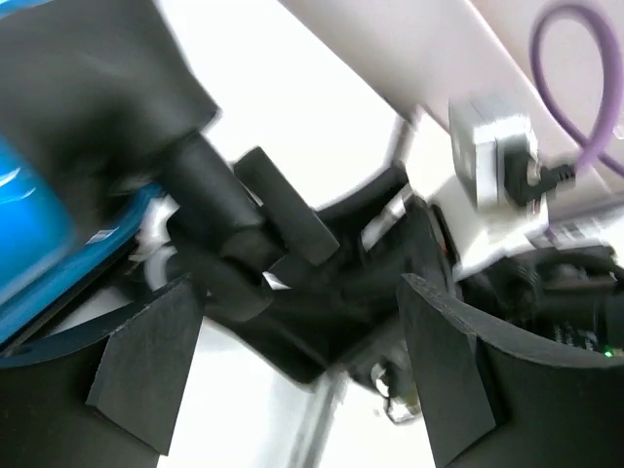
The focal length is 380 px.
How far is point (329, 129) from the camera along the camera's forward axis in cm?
44.7

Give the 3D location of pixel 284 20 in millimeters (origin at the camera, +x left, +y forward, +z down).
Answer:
(36, 444, -256)

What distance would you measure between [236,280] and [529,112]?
52.4 cm

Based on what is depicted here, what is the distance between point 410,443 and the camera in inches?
16.43

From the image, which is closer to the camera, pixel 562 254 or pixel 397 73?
pixel 562 254

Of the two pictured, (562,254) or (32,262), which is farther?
(562,254)

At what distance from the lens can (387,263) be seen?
0.179m

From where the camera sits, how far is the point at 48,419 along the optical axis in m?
0.065

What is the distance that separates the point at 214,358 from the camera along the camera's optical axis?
31.6cm

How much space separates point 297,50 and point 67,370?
0.451m

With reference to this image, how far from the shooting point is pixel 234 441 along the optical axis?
1.022 ft

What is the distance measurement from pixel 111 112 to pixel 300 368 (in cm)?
15.6

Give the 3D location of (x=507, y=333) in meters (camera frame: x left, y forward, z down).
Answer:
(-0.044, 0.085, 0.021)

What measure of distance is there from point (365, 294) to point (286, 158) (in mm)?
256

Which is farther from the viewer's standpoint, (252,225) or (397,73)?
(397,73)

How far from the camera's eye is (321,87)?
0.454 metres

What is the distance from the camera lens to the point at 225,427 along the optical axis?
12.19 inches

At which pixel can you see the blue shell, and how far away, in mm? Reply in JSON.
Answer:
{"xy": [29, 234], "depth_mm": 85}
